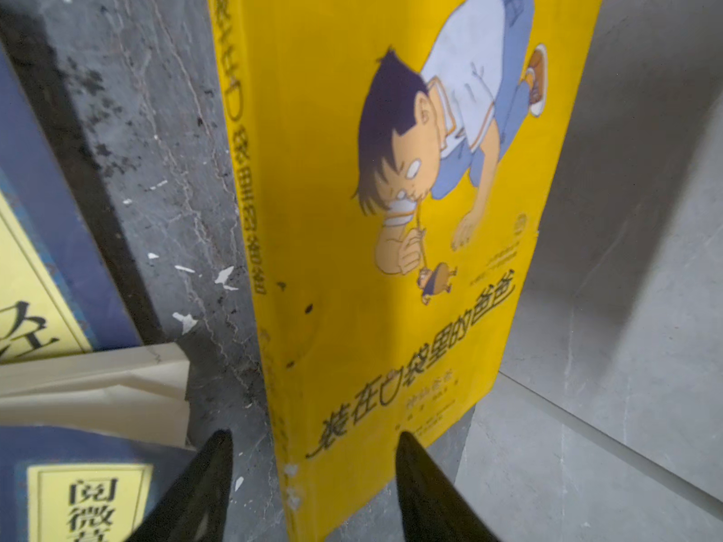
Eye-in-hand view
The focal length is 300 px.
### Need depth of the spot at (457, 25) from the camera.
A: 13.7 cm B: 9.2 cm
B

### Which of these is closer to the viewer: the spot at (416, 151) or the spot at (436, 238)?
A: the spot at (416, 151) B: the spot at (436, 238)
A

### From the camera, how far is the spot at (657, 508)?
A: 174.1 cm B: 103.4 cm C: 36.4 cm D: 61.4 cm
C

